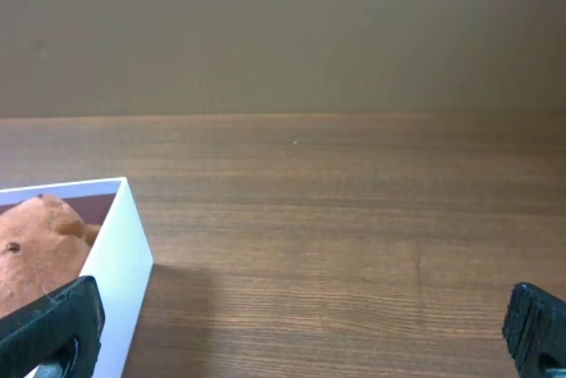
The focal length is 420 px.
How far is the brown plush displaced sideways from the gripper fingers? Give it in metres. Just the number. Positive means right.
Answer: -0.168
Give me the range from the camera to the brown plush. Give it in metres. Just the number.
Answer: 0.252
